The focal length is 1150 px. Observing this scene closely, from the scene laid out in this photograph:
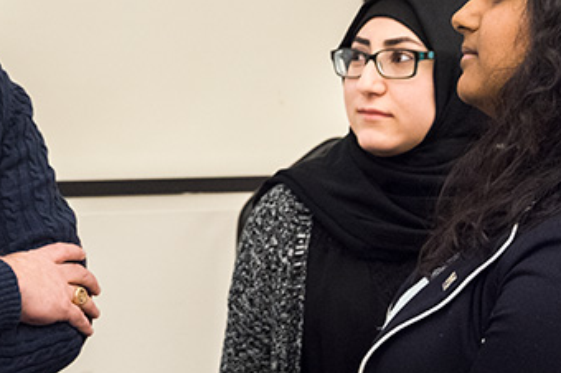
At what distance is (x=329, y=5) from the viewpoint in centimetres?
306

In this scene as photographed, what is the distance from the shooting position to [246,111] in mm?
2991

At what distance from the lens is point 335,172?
2.01 m

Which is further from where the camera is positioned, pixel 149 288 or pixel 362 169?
pixel 149 288

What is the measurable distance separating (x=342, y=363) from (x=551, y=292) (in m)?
0.85

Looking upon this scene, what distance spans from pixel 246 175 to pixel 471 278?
1.79 m

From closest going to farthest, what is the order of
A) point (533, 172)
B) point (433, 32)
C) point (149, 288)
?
point (533, 172) < point (433, 32) < point (149, 288)

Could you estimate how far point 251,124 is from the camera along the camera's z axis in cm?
300

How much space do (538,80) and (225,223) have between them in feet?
5.66

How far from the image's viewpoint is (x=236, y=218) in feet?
9.58

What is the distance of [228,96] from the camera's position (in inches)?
117

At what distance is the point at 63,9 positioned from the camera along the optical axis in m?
2.77

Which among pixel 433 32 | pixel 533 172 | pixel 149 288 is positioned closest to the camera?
pixel 533 172

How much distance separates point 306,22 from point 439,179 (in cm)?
117

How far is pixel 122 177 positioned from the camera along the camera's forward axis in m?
2.86

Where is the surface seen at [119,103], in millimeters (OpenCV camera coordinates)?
(-403, -209, 2847)

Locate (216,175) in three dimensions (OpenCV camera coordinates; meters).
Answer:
(-0.16, -0.03, 2.95)

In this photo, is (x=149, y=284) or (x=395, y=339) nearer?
(x=395, y=339)

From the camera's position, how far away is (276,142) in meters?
3.03

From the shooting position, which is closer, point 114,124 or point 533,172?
point 533,172

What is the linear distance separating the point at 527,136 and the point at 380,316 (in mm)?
736

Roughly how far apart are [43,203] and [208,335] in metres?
1.37

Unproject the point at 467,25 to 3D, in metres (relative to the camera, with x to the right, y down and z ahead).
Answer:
(0.22, -0.19, 1.38)
